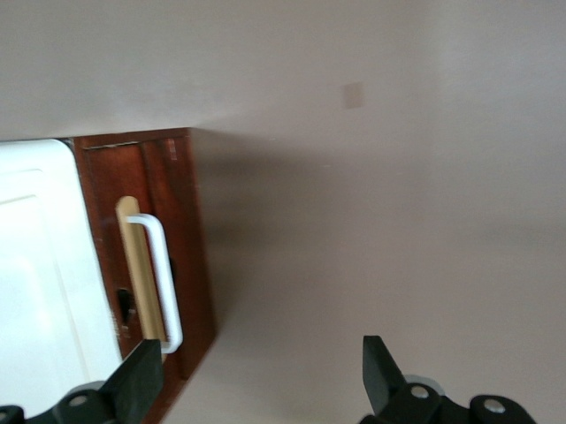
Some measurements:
The estimated depth of point (168, 367) from the camera is 435 mm.
The distance between the lens and point (479, 138) is 402 mm.
Seen from the camera, point (543, 177) lies at a depth of 399 mm.
A straight line from point (355, 247) to point (452, 314) would be 164 mm long.
A string stretched from point (168, 367) to point (479, 138) would measure 474 mm.
From point (159, 182) to point (543, 177) it is 456 mm.
From the viewpoint of this photo, point (440, 299) is 474 mm away.
